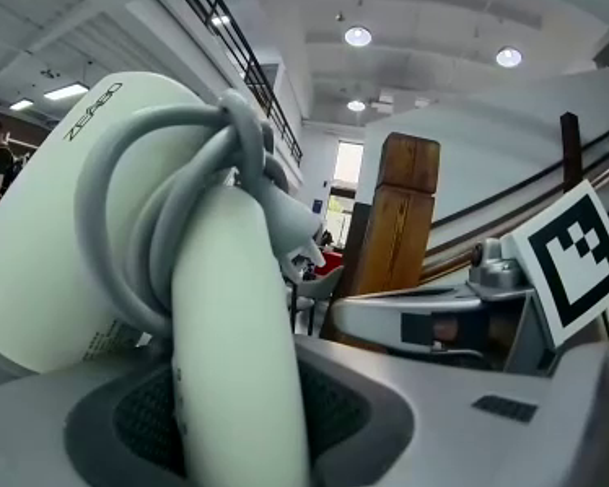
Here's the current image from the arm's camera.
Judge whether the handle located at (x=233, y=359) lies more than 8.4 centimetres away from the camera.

no

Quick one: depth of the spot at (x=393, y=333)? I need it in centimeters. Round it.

16

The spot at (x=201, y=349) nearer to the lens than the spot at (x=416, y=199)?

yes

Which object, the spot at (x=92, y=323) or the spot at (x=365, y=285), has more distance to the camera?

spot at (x=365, y=285)

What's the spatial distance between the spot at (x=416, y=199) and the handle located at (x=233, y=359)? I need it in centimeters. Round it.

70

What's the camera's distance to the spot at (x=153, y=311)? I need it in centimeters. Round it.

8

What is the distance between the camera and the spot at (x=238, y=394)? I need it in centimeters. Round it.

6

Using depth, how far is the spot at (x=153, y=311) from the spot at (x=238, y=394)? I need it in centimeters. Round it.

4

